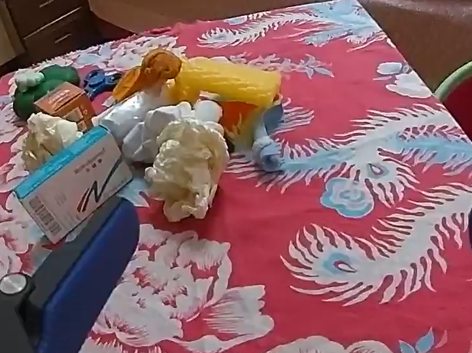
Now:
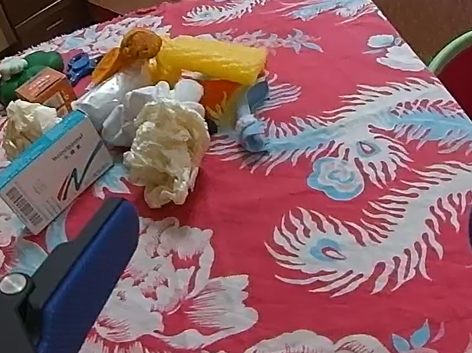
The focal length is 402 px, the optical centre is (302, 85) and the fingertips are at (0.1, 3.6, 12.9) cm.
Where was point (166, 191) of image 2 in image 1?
[187, 205]
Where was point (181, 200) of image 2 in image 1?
[201, 215]
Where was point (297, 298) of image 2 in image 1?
[310, 307]
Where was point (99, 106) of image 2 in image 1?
[120, 122]
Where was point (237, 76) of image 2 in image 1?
[254, 99]
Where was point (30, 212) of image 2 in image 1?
[50, 221]
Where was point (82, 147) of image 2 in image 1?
[104, 162]
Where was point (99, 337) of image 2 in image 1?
[118, 342]
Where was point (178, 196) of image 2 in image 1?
[198, 211]
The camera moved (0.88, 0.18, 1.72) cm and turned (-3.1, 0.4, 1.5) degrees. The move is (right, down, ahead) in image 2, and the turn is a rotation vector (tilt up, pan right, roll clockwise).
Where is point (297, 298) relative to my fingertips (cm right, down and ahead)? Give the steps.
In image 1: (310, 307)
Lens distortion: too large to triangulate
Depth ≈ 18.1 cm
Right of the camera ≈ -0.3 cm
Down from the camera ≈ 10.7 cm
From the fingertips = (right, down, depth) − fingertips = (-0.3, 10.7, 18.1) − (0.1, 3.6, 12.9) = (-0.4, 7.1, 5.2) cm
Between the fingers? no
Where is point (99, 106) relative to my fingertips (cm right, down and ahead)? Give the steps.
In image 1: (120, 122)
Lens distortion: too large to triangulate
Depth ≈ 27.6 cm
Right of the camera ≈ -15.3 cm
Down from the camera ≈ 1.6 cm
From the fingertips = (right, down, depth) − fingertips = (-15.3, 1.6, 27.6) − (0.1, 3.6, 12.9) = (-15.4, -2.0, 14.7) cm
Between the fingers? no
